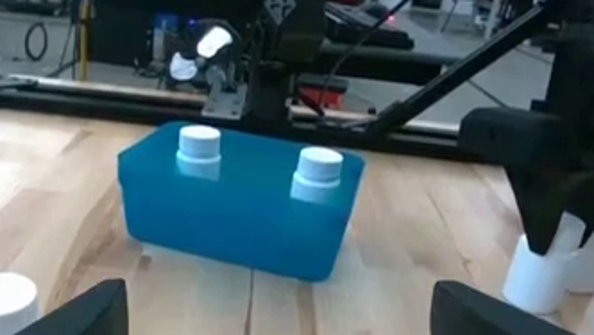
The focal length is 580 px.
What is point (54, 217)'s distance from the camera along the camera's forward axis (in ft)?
1.623

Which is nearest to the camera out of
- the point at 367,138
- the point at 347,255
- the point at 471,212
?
the point at 347,255

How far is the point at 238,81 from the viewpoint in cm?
82.5

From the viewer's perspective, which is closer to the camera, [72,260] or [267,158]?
[72,260]

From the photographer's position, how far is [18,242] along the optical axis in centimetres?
45.1

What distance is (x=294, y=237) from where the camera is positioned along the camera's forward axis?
443 millimetres

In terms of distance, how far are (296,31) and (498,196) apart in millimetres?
302

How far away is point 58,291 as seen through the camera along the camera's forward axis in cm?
40.1

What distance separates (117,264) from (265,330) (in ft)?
0.446

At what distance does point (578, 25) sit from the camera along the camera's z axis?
39.3cm

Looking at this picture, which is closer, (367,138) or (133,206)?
(133,206)

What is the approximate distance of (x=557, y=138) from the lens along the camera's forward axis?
41.0 centimetres

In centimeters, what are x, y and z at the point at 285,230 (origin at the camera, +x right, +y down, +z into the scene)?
(-1.0, 4.8, 44.2)

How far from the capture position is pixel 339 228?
433 millimetres

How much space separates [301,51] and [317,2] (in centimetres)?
7.0

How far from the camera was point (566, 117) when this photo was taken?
40.8 cm

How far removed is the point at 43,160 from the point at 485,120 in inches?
17.43

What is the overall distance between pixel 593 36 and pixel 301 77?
1.903 feet

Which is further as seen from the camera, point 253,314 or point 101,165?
point 101,165

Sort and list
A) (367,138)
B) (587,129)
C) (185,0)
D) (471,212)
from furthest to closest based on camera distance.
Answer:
(185,0)
(367,138)
(471,212)
(587,129)

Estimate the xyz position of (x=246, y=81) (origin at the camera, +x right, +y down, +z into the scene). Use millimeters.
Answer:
(-75, -121, 829)

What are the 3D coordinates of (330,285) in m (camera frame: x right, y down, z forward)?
(0.025, 0.095, 0.467)

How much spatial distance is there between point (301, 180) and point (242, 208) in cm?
6.8
